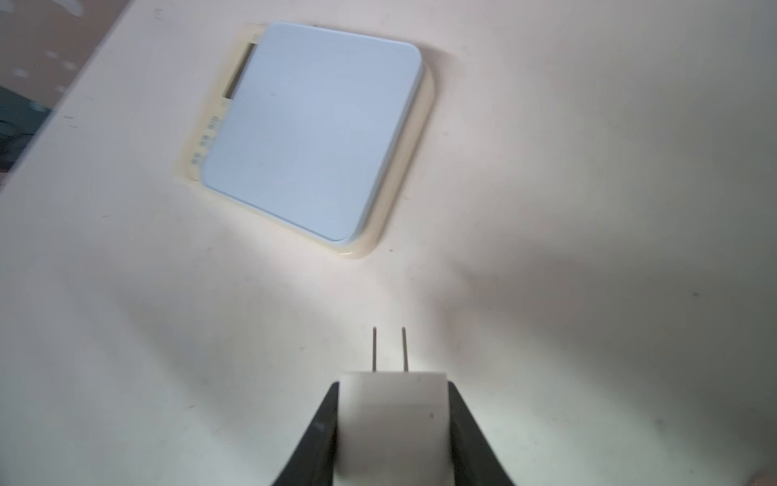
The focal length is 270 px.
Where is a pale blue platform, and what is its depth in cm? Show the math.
Pixel: (322, 100)
Endpoints: (273, 217), (353, 34)
Size in pixels = √((353 − 273)² + (217 − 34)²) = 200 px
True size ≈ 12.7 cm
Depth = focal length × true size ÷ size in pixels = 270 × 12.7 ÷ 200 = 17.1 cm
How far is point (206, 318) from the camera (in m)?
0.212
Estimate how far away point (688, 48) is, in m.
0.165
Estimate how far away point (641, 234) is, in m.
0.154
